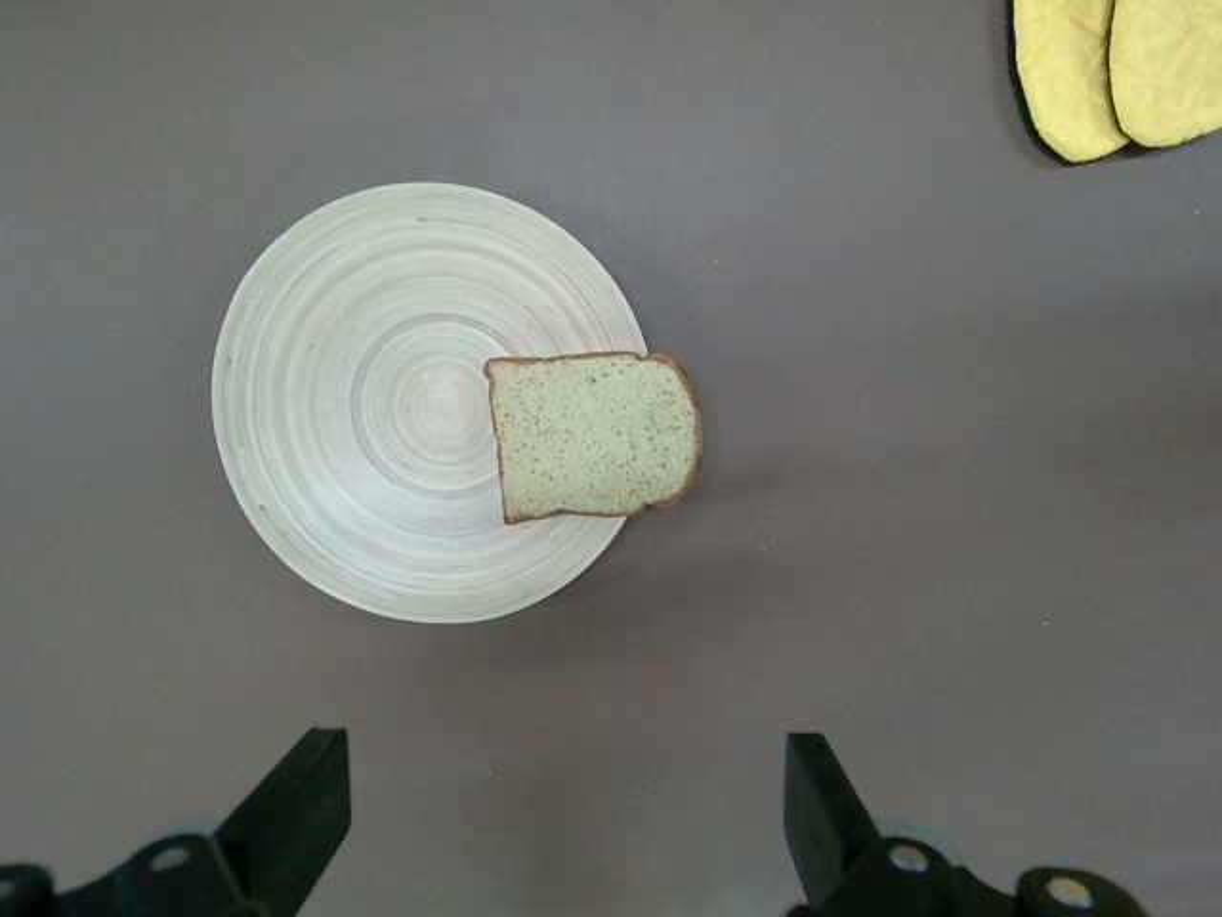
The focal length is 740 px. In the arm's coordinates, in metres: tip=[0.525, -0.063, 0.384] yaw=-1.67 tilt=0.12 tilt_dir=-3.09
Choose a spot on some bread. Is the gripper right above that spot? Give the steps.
Bread: at (596, 428)
Spot straight below the gripper: (591, 453)
Offset right in the image: about 0.004 m
Offset up in the image: about 0.017 m
Image right, in the arm's axes = (cos(yaw), sin(yaw)) = (cos(-1.67), sin(-1.67)) = (-0.099, -0.995)
Image up, in the arm's axes = (-sin(yaw), cos(yaw)) = (0.995, -0.099)
Move = offset right * image right + offset up * image up = 0.004 * (-0.099, -0.995) + 0.017 * (0.995, -0.099) = (0.017, -0.006) m
Goal = tip + move = (0.525, -0.063) + (0.017, -0.006) = (0.542, -0.069) m
Length of the move = sqrt(0.017^2 + (-0.006)^2) = 0.018 m
Lined up (within 0.02 m)? 0.018 < 0.02, so yes
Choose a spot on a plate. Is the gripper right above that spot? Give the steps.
Plate: at (363, 325)
Spot straight below the gripper: (591, 453)
Offset right in the image: about -0.156 m
Offset up in the image: about 0.087 m
Image right, in the arm's axes = (cos(yaw), sin(yaw)) = (cos(-1.67), sin(-1.67)) = (-0.099, -0.995)
Image up, in the arm's axes = (-sin(yaw), cos(yaw)) = (0.995, -0.099)
Move = offset right * image right + offset up * image up = -0.156 * (-0.099, -0.995) + 0.087 * (0.995, -0.099) = (0.102, 0.147) m
Goal = tip + move = (0.525, -0.063) + (0.102, 0.147) = (0.627, 0.084) m
Length of the move = sqrt(0.102^2 + 0.147^2) = 0.179 m
Lined up (within 0.02 m)? 0.179 >= 0.02, so no
